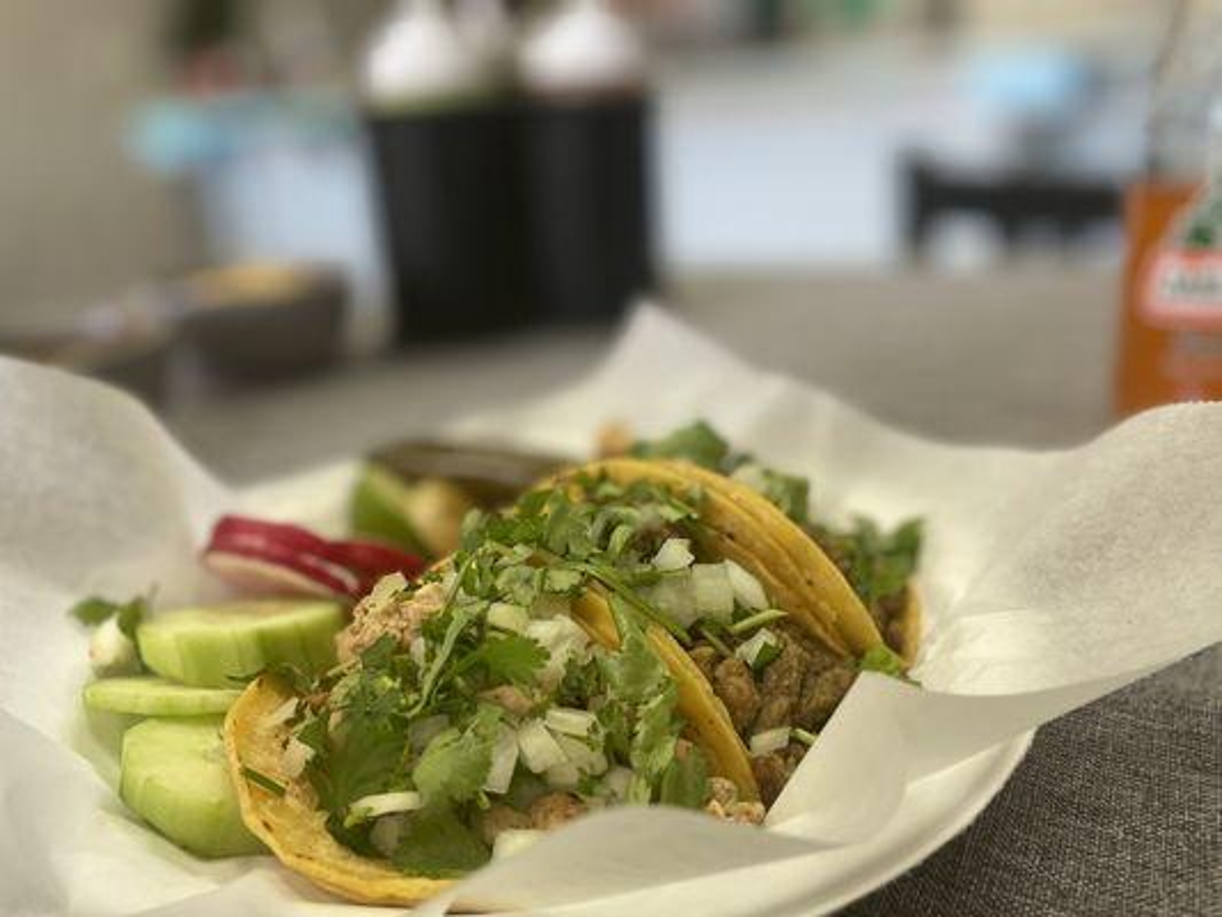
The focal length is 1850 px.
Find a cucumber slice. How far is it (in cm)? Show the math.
Pixel: (239, 640)
Edges: (141, 652), (342, 624)
Size in the image = sqrt((342 - 141)^2 + (652 - 624)^2) = 203 px
True size ≈ 5.8 cm
Depth = focal length * true size / size in the image = 1850 * 5.8 / 203 = 52.9 cm
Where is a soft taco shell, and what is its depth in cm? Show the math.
Pixel: (303, 810)
Edges: (228, 716), (390, 904)
Size in the image = sqrt((390 - 228)^2 + (904 - 716)^2) = 248 px
True size ≈ 6.0 cm
Depth = focal length * true size / size in the image = 1850 * 6.0 / 248 = 44.8 cm
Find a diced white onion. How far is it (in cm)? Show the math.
Pixel: (388, 803)
Edges: (349, 808), (423, 798)
Size in the image = sqrt((423 - 349)^2 + (808 - 798)^2) = 75 px
True size ≈ 1.8 cm
Depth = focal length * true size / size in the image = 1850 * 1.8 / 75 = 44.4 cm
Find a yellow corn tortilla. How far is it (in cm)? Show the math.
Pixel: (764, 551)
Edges: (606, 459), (881, 640)
Size in the image = sqrt((881 - 606)^2 + (640 - 459)^2) = 329 px
True size ≈ 9.0 cm
Depth = focal length * true size / size in the image = 1850 * 9.0 / 329 = 50.6 cm
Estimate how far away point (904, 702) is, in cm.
42.5
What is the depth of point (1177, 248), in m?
0.665
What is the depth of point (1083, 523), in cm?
50.9
